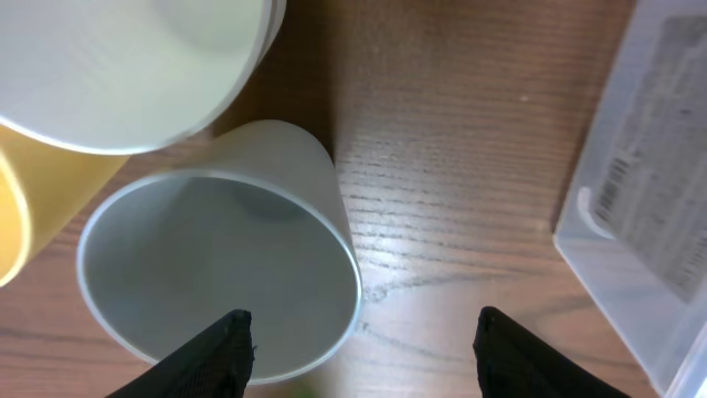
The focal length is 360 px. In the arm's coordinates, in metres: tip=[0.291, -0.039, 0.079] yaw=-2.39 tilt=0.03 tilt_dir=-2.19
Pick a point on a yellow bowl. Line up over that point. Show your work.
Yellow bowl: at (32, 188)
Where the gripper would land: (351, 299)
Gap right in the image ≈ -0.076 m
Gap up in the image ≈ 0.037 m
Image right, in the arm's axes = (cos(yaw), sin(yaw)) = (cos(-2.39), sin(-2.39)) = (-0.731, -0.683)
Image up, in the arm's axes = (-sin(yaw), cos(yaw)) = (0.683, -0.731)
Move = gap right · image right + gap up · image up = -0.076 · (-0.731, -0.683) + 0.037 · (0.683, -0.731) = (0.081, 0.025) m
Target = tip + move = (0.291, -0.039) + (0.081, 0.025) = (0.372, -0.014) m
Length of the move = √(0.081² + 0.025²) = 0.085 m
Lined up to begin with (within 0.02 m)? 0.085 ≥ 0.02, so no
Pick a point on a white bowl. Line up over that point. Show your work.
White bowl: at (133, 55)
Where the gripper would land: (351, 299)
Gap right in the image ≈ -0.067 m
Gap up in the image ≈ 0.064 m
Image right, in the arm's axes = (cos(yaw), sin(yaw)) = (cos(-2.39), sin(-2.39)) = (-0.731, -0.683)
Image up, in the arm's axes = (-sin(yaw), cos(yaw)) = (0.683, -0.731)
Move = gap right · image right + gap up · image up = -0.067 · (-0.731, -0.683) + 0.064 · (0.683, -0.731) = (0.093, -0.001) m
Target = tip + move = (0.291, -0.039) + (0.093, -0.001) = (0.384, -0.040) m
Length of the move = √(0.093² + (-0.001)²) = 0.093 m
Lined up to begin with (within 0.02 m)? 0.093 ≥ 0.02, so no
